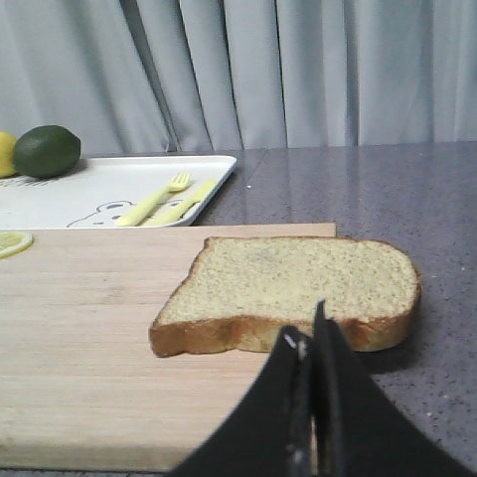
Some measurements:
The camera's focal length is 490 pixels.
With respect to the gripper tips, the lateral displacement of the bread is 7mm left.
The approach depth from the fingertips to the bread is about 153mm.
